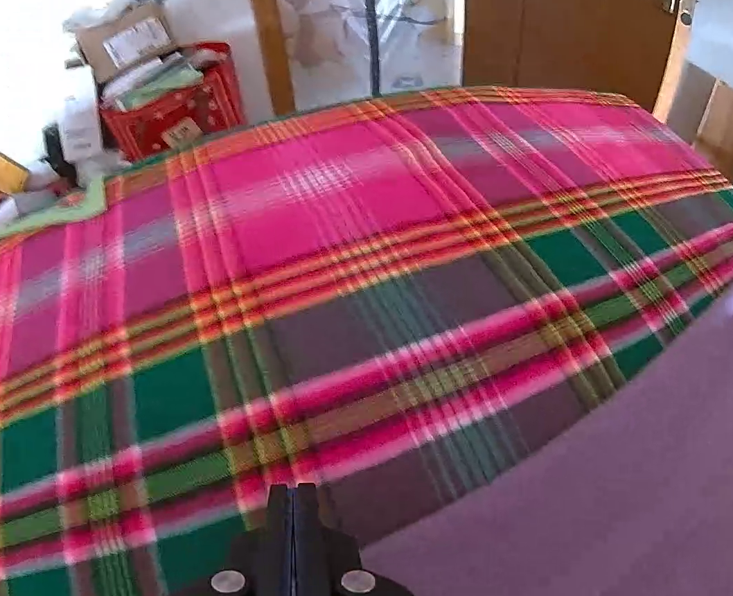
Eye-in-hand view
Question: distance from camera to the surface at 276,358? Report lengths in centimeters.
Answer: 16.2 centimeters.

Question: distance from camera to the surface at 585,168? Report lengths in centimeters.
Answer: 26.0 centimeters.

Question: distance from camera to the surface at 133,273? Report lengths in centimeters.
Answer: 19.3 centimeters.

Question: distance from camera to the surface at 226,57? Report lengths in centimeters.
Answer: 79.7 centimeters.

